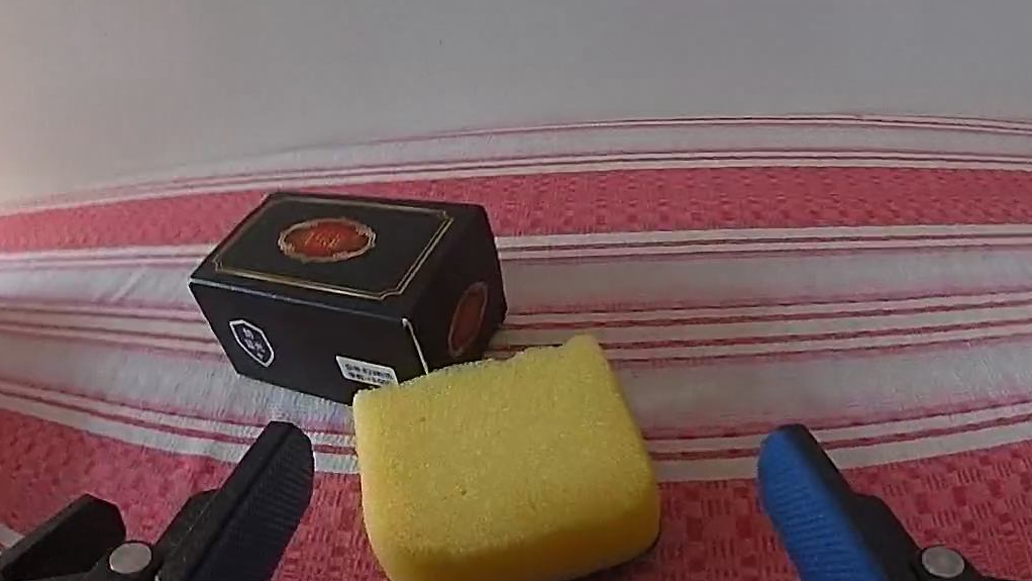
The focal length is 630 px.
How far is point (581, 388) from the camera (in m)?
0.156
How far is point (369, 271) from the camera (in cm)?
18.1
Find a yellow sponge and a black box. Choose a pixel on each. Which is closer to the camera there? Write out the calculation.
Yellow sponge: pixel (506, 476), depth ≈ 13.8 cm
Black box: pixel (349, 294), depth ≈ 17.4 cm
Depths: 13.8 < 17.4
Closer to the camera: yellow sponge
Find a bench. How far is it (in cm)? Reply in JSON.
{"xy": [930, 370], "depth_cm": 18.2}
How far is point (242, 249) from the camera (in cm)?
19.8
